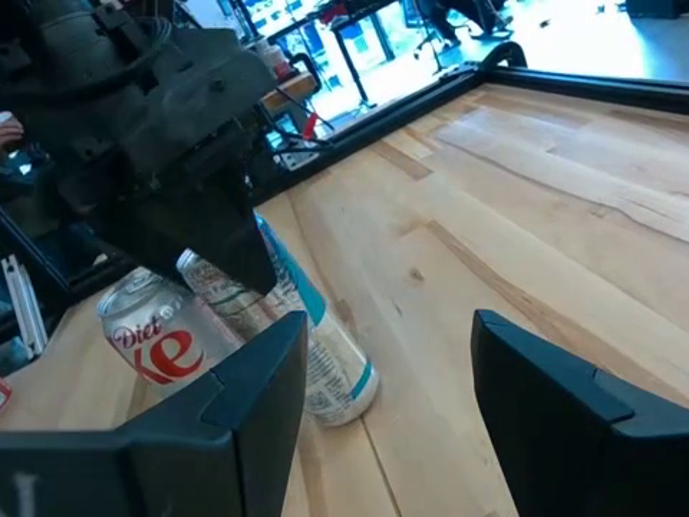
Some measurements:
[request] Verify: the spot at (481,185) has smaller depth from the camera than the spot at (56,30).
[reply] No
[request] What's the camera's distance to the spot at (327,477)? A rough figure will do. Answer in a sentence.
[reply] It's roughly 268 millimetres from the lens.
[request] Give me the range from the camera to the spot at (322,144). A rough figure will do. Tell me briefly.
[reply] About 730 millimetres from the camera.
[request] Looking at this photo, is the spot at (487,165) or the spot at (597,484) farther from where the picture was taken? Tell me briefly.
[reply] the spot at (487,165)
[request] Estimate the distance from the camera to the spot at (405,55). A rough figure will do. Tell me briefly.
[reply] 3823 millimetres.
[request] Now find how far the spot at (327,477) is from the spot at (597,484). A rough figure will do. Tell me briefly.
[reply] Approximately 233 millimetres.
